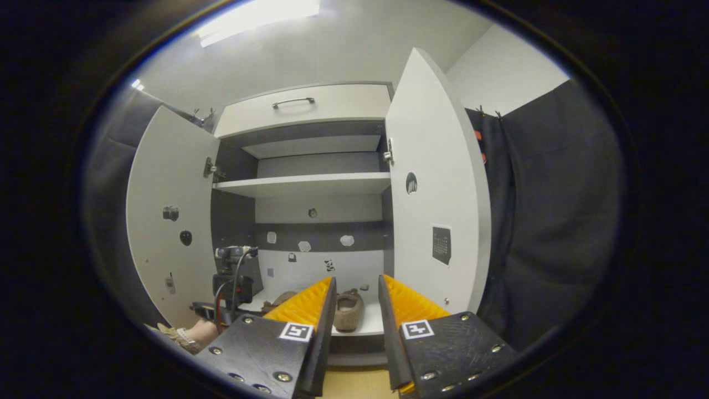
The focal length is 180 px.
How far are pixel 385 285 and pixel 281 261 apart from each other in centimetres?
60.6

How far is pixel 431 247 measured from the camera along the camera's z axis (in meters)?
0.18

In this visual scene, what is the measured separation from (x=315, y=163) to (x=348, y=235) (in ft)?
1.07

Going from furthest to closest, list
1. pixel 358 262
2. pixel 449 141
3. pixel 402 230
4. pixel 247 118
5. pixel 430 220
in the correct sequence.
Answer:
1. pixel 358 262
2. pixel 247 118
3. pixel 402 230
4. pixel 430 220
5. pixel 449 141

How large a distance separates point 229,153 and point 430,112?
0.54 meters

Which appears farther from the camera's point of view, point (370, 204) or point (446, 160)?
point (370, 204)

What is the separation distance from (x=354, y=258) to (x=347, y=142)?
17.93 inches

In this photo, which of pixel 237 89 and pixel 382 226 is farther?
pixel 237 89

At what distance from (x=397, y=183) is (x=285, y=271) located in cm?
56.5

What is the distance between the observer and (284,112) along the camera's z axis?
36.6 centimetres

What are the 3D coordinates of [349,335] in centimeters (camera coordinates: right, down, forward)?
(-1.5, 37.6, 33.3)

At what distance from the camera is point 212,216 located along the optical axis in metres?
0.37

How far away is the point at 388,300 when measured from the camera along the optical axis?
0.10 m

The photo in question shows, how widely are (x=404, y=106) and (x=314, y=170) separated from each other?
1.535 feet

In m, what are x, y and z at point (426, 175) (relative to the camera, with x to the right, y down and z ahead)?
(0.082, -0.037, 0.190)

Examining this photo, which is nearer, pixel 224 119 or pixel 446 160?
pixel 446 160

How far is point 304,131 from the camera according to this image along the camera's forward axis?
0.42 m

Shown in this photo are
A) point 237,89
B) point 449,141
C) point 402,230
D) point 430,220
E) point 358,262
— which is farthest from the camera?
point 237,89

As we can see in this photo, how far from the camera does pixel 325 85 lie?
381mm

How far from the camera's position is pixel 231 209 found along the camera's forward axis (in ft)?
1.53

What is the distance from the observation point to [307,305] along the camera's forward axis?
0.09 metres

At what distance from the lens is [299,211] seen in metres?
0.64

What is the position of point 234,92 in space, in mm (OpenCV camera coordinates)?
(-1084, -1122, 1000)
